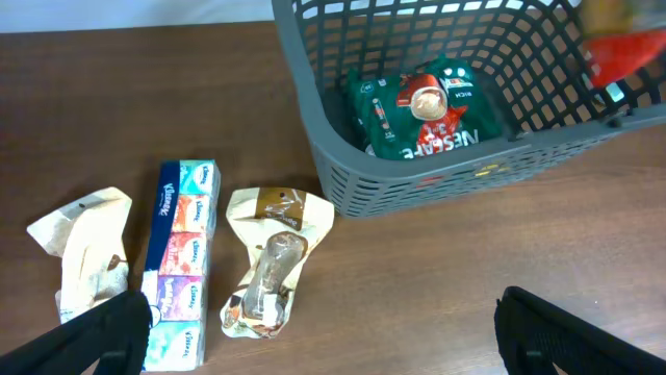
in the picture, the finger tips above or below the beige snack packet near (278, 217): below
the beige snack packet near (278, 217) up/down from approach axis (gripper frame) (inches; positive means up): -6.6
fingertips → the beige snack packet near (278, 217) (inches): 14.9
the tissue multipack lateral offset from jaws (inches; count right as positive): -7.7
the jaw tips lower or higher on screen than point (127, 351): higher
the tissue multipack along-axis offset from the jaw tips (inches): 9.7
